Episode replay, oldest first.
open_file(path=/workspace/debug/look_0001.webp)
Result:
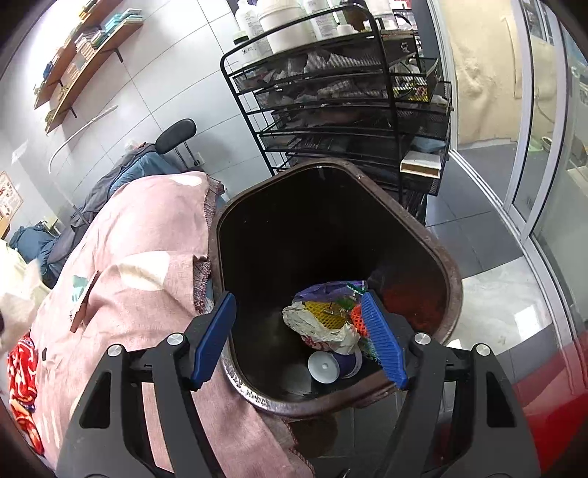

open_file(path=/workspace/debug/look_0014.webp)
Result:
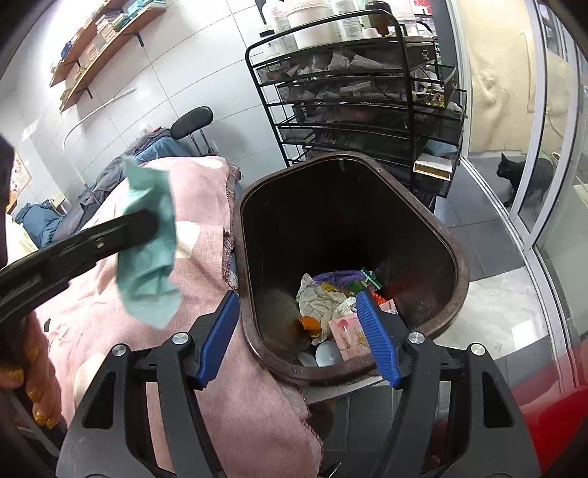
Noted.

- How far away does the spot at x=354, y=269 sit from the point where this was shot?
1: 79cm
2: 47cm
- 2: 47cm
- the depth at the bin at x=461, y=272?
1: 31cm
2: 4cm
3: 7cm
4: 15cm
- 4: 15cm
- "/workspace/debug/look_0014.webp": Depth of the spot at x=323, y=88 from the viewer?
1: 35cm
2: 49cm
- 2: 49cm
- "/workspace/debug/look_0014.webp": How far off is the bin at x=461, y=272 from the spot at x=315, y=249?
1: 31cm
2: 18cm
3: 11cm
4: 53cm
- 1: 31cm
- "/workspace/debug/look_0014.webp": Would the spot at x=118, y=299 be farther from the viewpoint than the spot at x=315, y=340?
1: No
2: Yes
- 1: No
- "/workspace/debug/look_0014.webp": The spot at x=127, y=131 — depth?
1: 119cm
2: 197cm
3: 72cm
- 1: 119cm
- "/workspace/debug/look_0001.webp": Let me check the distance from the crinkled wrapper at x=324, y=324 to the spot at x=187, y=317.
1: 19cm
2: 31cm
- 2: 31cm
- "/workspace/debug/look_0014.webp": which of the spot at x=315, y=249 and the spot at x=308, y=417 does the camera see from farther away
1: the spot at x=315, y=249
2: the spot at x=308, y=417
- 1: the spot at x=315, y=249
